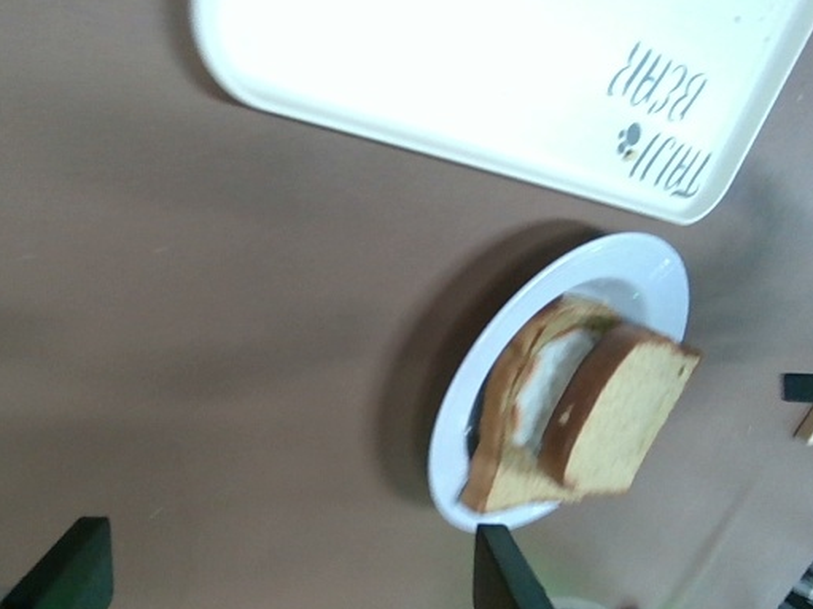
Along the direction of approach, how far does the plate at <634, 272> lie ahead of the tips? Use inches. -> 8.5 in or so.
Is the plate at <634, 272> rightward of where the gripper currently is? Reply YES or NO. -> YES
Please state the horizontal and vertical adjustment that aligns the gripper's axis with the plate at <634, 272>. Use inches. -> It's 7.6 in to the right and 2.9 in up in the gripper's frame.
